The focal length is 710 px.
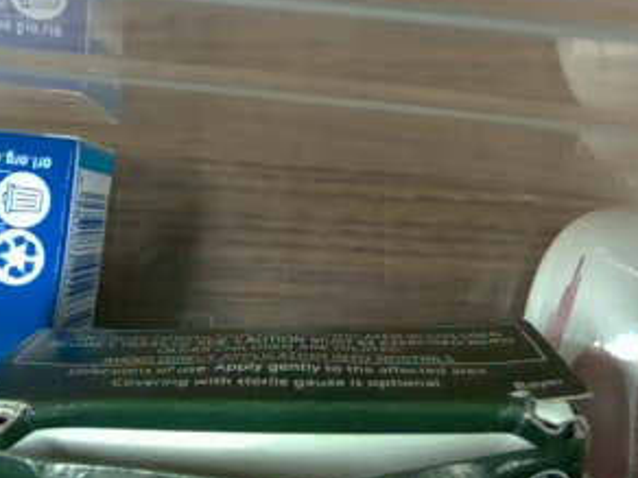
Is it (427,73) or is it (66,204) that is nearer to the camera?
(66,204)

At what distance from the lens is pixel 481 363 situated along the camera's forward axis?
7.8 cm

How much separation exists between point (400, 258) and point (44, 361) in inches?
3.33

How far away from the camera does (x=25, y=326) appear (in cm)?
11.5

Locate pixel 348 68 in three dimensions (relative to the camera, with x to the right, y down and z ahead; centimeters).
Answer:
(0.6, -3.5, 14.7)

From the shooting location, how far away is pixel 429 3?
14.7 centimetres

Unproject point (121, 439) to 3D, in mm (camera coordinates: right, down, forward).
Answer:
(-19, 19, 68)

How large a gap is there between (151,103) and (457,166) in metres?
0.065

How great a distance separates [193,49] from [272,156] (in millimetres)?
28

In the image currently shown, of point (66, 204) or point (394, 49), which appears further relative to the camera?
point (394, 49)

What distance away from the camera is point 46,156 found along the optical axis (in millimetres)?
116

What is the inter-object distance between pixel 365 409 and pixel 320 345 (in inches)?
0.63

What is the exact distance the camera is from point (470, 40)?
5.80 inches

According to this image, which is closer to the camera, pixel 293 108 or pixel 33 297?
pixel 33 297

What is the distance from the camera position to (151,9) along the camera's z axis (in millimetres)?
146

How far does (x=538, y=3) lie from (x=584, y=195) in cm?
4.1

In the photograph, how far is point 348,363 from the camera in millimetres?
78

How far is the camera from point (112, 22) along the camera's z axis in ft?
0.478

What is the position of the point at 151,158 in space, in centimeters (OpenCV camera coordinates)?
(-3.5, -1.7, 14.7)

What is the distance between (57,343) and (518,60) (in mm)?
108

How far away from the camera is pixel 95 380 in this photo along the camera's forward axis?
7.4 cm
